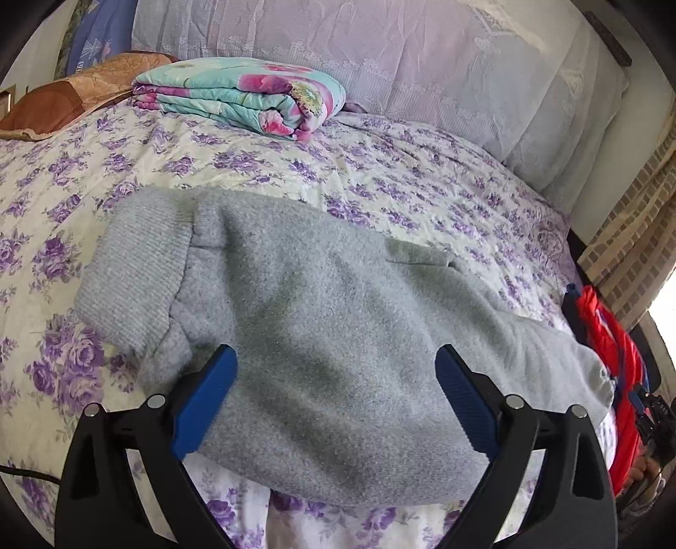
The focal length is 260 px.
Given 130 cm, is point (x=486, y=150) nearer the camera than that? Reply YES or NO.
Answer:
YES
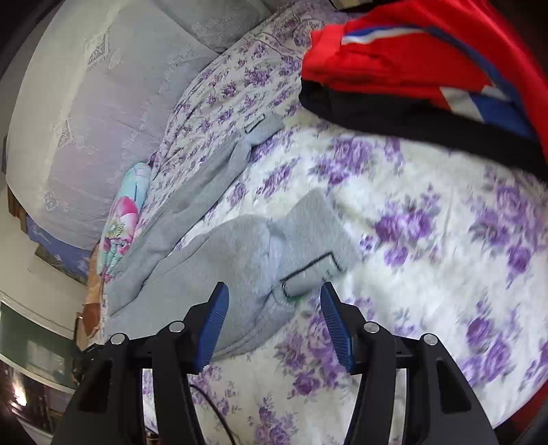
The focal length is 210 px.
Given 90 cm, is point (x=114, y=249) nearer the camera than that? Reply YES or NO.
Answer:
YES
